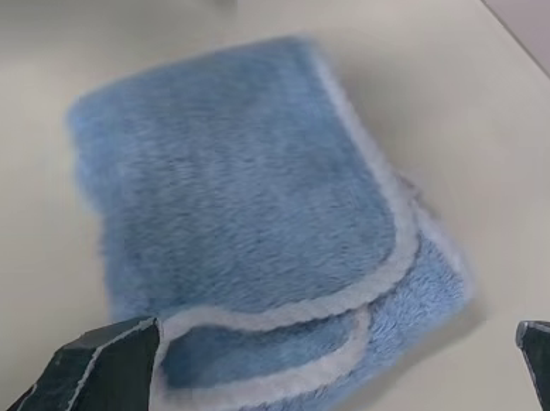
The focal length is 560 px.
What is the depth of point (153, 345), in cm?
9.9
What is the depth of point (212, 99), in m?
0.263
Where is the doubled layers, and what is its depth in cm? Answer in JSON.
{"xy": [276, 239], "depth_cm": 24.1}
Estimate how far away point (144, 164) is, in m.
0.246
